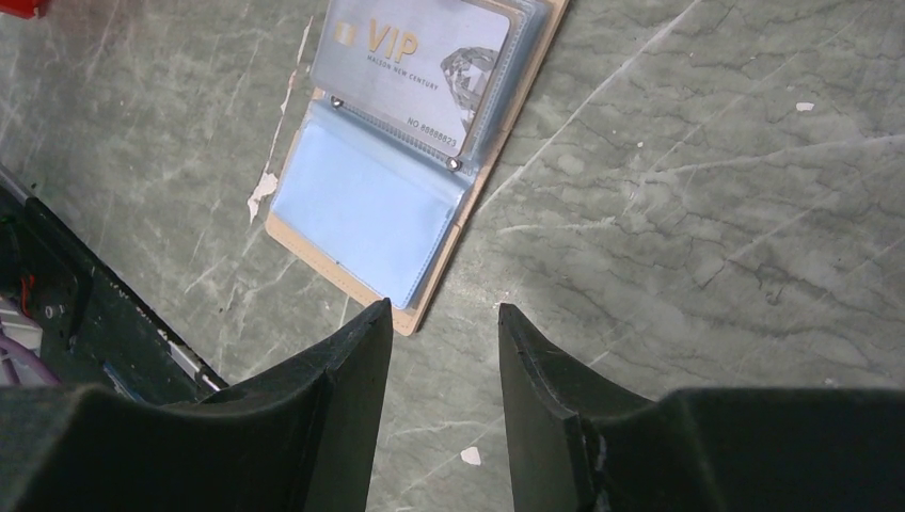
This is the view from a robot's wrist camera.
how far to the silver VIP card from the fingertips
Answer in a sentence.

The gap between the jaw tips and the silver VIP card is about 106 mm.

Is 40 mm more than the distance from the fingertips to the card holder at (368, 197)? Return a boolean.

false

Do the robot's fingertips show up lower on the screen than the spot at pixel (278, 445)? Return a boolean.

False.

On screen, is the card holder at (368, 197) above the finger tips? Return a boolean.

True.

